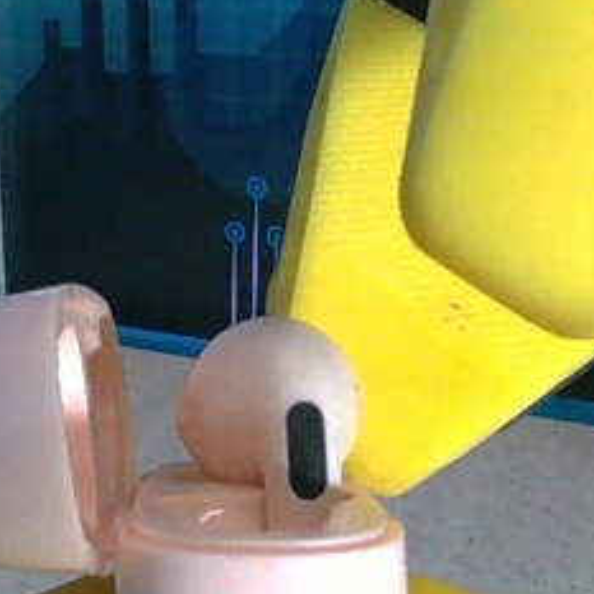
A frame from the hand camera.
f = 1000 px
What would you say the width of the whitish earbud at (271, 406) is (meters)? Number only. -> 0.015
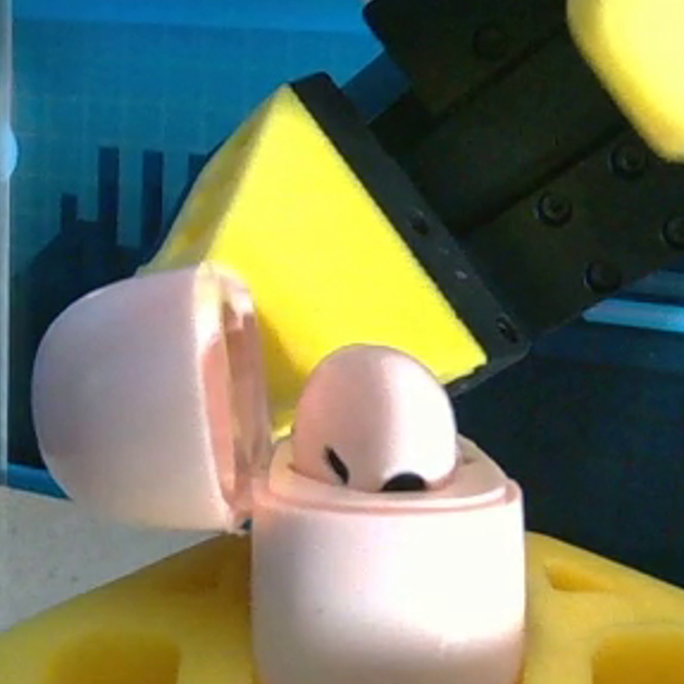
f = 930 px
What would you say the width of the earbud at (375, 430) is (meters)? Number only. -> 0.012
